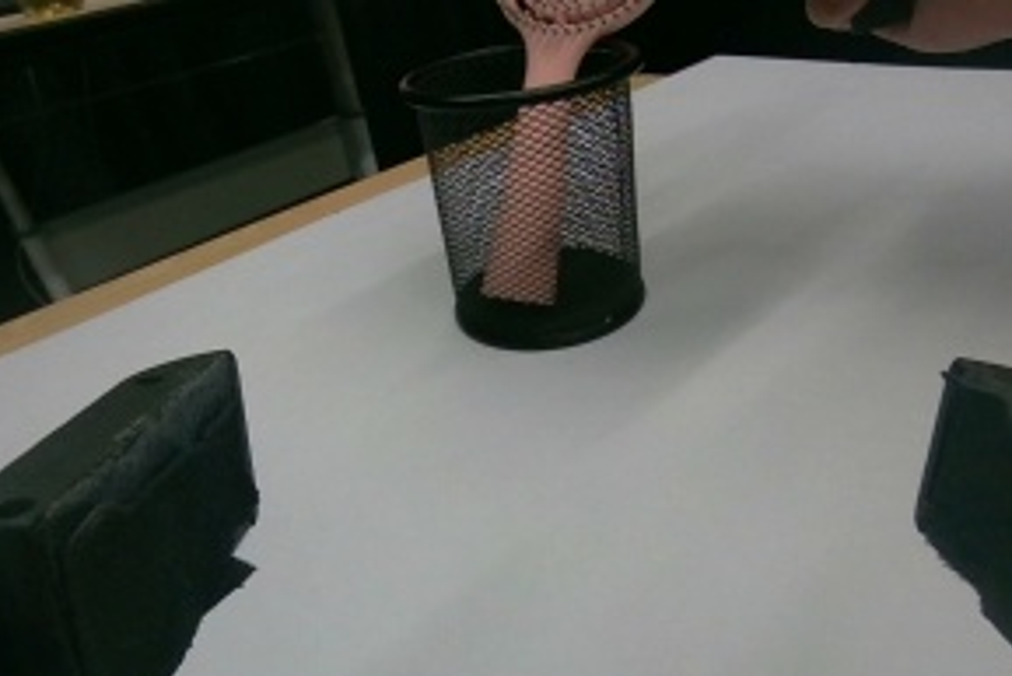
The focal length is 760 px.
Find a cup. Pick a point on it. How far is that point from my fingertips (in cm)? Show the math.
Where the fingertips would meet: at (600, 434), depth: about 11.2 cm
Cup: at (530, 148), depth: about 26.1 cm
Forward = object depth - fingertip depth = 26.1 - 11.2 = 14.9 cm
Right of the fingertips: about -1.1 cm
Down from the fingertips: about -9.5 cm
Total distance = sqrt(forward^2 + right^2 + down^2) = sqrt(14.9^2 + (-1.1)^2 + (-9.5)^2) = 17.7 cm
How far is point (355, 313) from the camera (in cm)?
35.6
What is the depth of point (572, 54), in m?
0.29
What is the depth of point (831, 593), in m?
0.19
